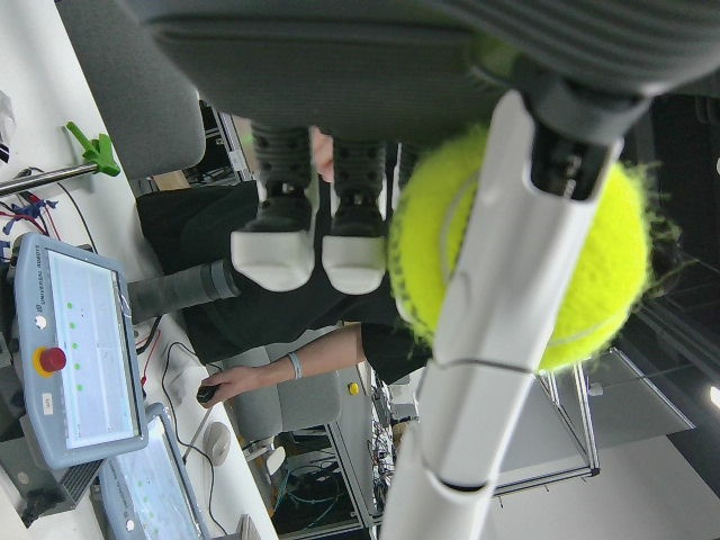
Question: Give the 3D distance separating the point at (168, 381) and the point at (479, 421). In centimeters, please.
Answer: It comes to 107.7 cm.

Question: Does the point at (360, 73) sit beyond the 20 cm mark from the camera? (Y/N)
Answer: N

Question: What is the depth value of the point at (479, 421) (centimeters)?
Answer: Looks like 9.3 cm.

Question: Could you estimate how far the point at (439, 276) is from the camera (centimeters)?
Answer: About 10.6 cm.

